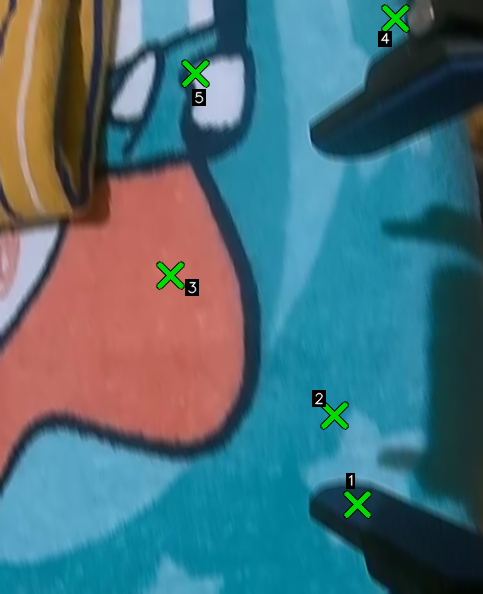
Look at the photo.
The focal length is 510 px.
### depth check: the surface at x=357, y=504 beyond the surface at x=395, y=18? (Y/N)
N

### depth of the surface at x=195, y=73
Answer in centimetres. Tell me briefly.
About 23.6 cm.

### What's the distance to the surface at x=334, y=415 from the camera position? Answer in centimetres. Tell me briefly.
20.0 cm, roughly.

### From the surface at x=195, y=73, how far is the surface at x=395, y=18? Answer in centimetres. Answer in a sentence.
That's roughly 10.3 cm.

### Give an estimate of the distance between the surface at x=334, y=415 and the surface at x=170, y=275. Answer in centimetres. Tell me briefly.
About 9.7 cm apart.

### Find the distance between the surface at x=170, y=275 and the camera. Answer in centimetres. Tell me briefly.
23.2 cm, roughly.

